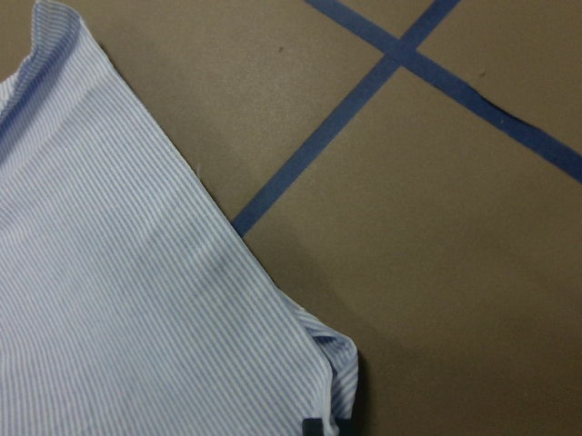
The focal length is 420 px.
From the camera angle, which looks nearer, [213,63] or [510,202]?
[510,202]

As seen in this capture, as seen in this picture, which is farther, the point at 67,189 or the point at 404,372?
the point at 67,189

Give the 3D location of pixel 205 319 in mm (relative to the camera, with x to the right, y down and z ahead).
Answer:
(-39, 47, 191)

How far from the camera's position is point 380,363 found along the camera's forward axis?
0.563 feet

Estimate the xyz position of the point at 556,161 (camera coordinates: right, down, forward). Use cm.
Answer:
(10.9, -2.3, 17.3)

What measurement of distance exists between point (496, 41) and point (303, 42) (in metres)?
0.092

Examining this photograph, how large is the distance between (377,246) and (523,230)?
58 millimetres

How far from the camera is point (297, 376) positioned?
0.572ft

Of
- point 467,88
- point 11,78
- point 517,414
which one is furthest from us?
point 11,78

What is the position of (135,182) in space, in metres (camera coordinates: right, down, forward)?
(-0.081, -0.018, 0.217)

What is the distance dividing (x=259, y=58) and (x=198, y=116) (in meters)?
0.045

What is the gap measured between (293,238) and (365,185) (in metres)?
0.041

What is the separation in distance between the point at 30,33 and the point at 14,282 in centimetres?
16.6

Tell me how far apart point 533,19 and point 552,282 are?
119 mm

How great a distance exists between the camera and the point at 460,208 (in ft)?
0.586

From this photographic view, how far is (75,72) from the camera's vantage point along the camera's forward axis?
0.240 m

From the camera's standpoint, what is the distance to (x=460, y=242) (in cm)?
17.5

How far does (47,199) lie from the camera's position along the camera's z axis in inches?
9.12

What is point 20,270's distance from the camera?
8.89 inches

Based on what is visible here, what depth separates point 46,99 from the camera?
0.247 meters

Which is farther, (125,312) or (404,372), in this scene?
(125,312)

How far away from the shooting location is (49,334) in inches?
8.28

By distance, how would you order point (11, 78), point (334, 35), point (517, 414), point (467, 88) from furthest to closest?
point (11, 78) > point (334, 35) > point (467, 88) > point (517, 414)
